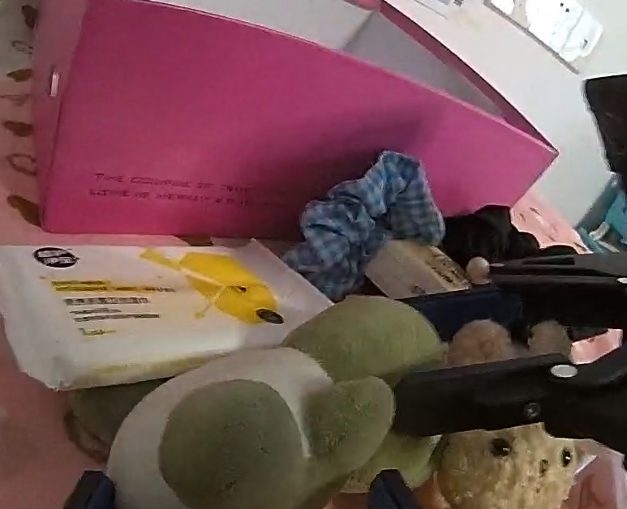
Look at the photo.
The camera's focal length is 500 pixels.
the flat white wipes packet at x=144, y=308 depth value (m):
0.152
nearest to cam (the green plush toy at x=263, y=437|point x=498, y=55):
green plush toy at x=263, y=437
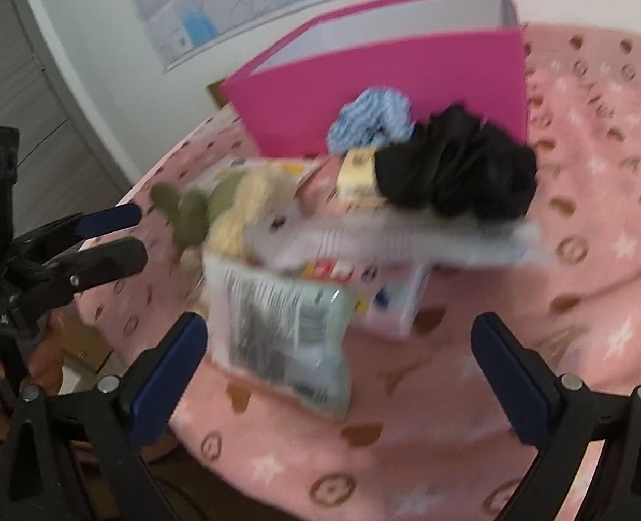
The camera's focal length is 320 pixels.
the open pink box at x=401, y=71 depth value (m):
0.196
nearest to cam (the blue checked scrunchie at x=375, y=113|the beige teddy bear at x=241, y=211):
beige teddy bear
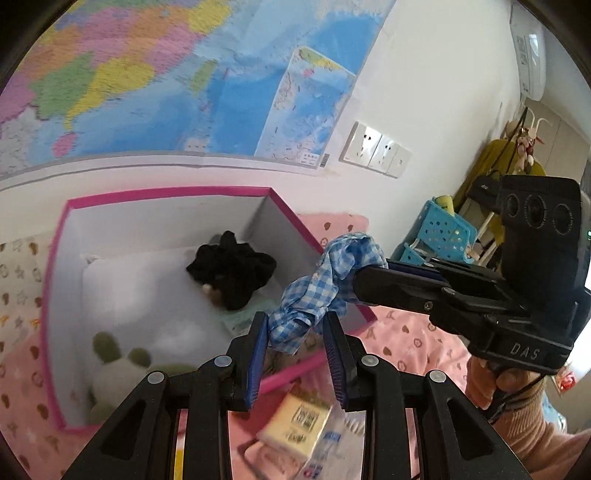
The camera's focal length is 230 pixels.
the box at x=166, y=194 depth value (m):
0.241
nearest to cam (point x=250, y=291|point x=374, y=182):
point x=250, y=291
